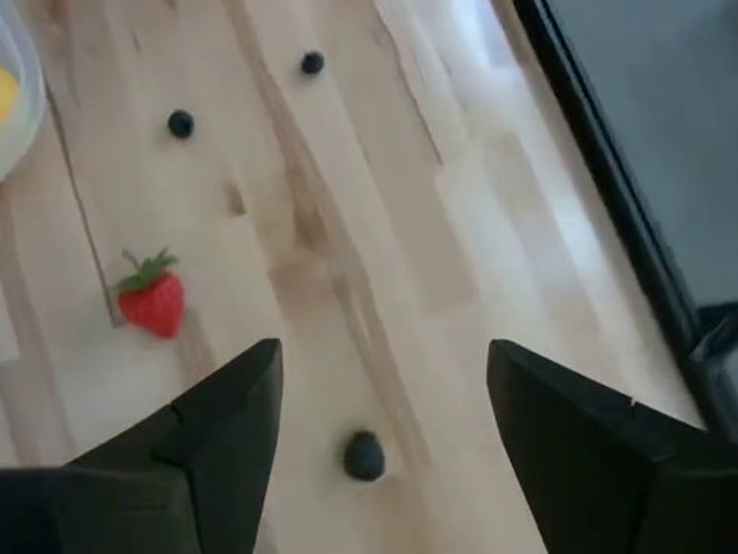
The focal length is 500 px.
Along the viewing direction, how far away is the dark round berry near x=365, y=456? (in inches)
11.0 inches.

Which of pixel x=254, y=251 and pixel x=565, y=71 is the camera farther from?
Pixel x=565, y=71.

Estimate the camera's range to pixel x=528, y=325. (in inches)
13.8 inches.

